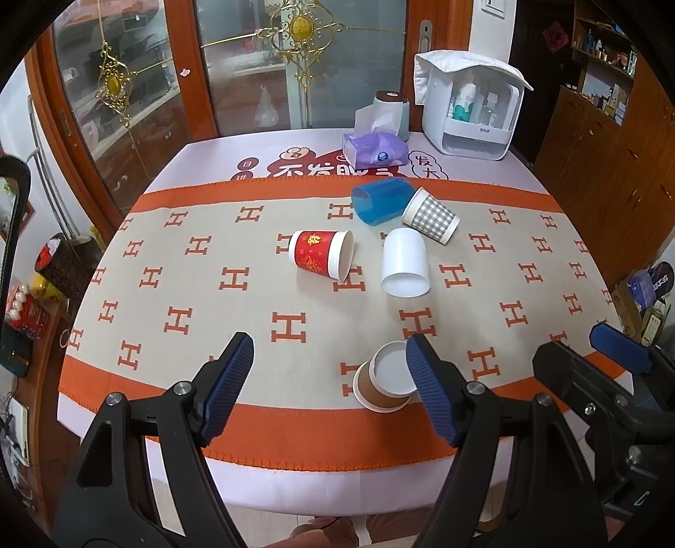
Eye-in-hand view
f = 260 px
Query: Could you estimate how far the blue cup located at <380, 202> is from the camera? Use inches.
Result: 16.8 in
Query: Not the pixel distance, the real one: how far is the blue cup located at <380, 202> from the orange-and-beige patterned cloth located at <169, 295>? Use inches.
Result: 15.4 in
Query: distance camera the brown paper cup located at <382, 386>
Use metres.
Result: 0.219 m
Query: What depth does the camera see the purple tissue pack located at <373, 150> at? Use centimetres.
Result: 54.9 cm
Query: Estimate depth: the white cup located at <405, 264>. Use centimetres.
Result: 33.5 cm
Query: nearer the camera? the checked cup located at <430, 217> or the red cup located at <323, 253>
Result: The red cup
